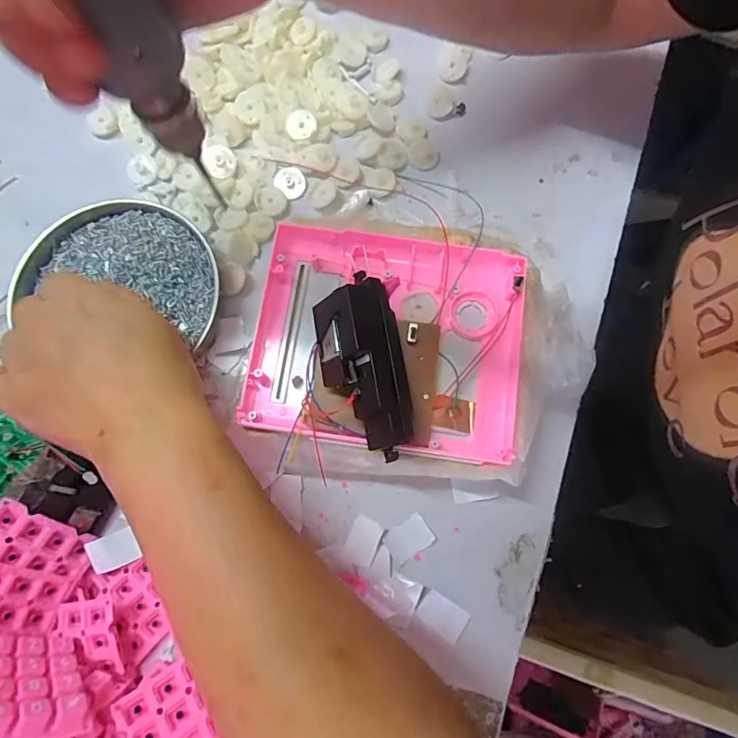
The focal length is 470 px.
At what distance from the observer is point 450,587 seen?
296 mm

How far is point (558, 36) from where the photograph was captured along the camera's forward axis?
0.277 m

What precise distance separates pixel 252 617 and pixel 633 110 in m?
0.436

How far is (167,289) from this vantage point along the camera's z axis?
325 mm

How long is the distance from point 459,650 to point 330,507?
0.380ft

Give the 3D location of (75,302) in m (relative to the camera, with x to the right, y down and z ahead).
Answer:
(-0.147, -0.033, 0.236)

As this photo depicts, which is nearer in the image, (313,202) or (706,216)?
(706,216)

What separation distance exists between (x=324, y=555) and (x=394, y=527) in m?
0.048

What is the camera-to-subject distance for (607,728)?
714 mm

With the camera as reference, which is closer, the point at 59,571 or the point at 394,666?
the point at 394,666

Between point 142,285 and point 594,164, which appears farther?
point 594,164

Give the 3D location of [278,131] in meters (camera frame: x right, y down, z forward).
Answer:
(-0.068, -0.178, 0.353)

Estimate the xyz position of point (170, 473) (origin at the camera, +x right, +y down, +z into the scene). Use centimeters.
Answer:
(-8.6, 4.5, 20.4)

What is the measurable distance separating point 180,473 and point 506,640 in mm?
224

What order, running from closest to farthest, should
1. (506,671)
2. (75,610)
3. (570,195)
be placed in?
(75,610) < (506,671) < (570,195)

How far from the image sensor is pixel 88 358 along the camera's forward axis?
0.226 meters

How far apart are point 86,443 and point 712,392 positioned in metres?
0.288

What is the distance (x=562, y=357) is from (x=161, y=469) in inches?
9.32

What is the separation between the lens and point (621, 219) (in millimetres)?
351

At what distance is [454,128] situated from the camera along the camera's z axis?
14.53 inches

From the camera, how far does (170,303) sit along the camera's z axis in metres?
0.326

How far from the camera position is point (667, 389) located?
248mm

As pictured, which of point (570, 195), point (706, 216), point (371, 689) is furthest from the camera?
point (570, 195)
